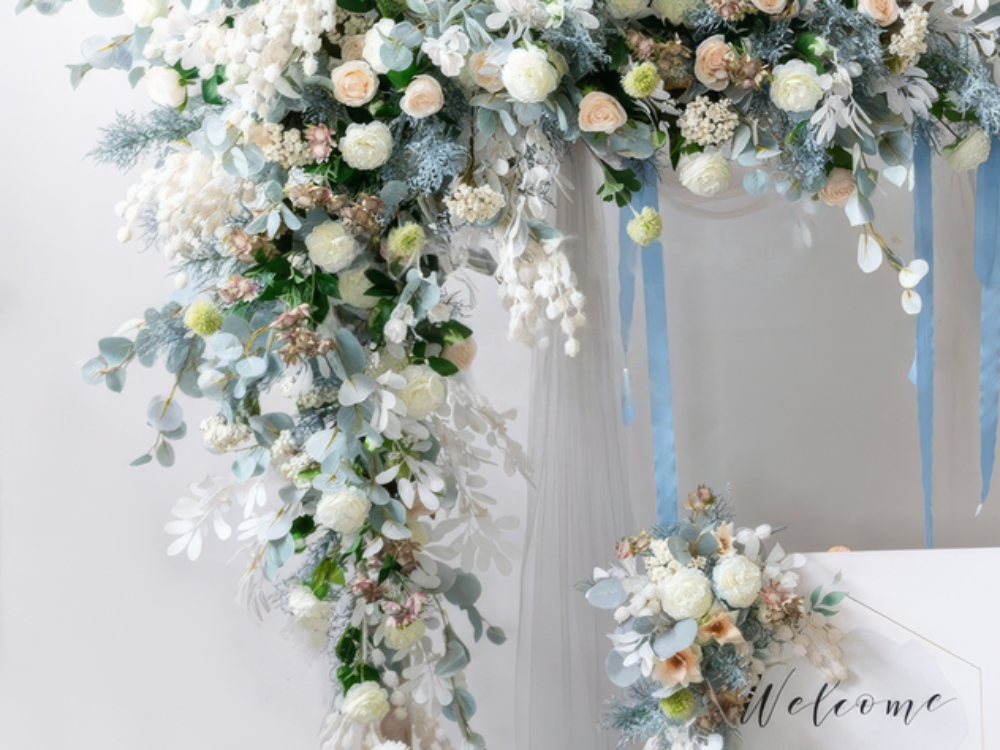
Measured point to point, the blue satin ribbon @ (926, 329) and the floral corner piece on sign @ (700, 663) are 52 centimetres apart.
